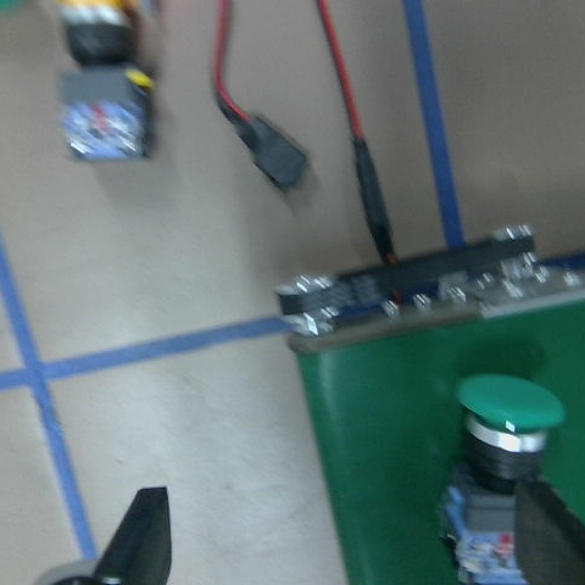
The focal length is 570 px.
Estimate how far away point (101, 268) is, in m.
0.30
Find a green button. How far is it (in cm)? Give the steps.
Position in the image: (516, 405)
Endpoints: (458, 396), (563, 412)
Span in the image = √((563 - 458)² + (412 - 396)²) = 106 px
True span ≈ 4.2 cm
Distance = focal length × true span / span in the image = 570 × 4.2 / 106 = 22.6 cm
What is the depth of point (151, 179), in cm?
29.3
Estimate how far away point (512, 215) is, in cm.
29.9
